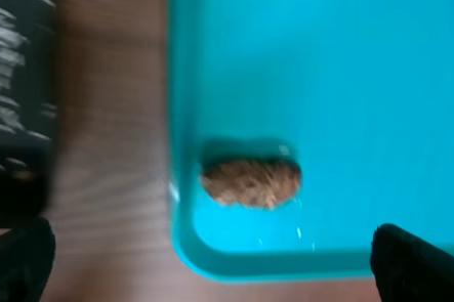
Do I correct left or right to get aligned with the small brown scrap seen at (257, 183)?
right
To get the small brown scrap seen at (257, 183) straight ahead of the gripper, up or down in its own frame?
down
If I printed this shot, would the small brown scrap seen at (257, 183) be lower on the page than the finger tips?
no
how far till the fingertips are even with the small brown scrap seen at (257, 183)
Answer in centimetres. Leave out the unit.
9.3
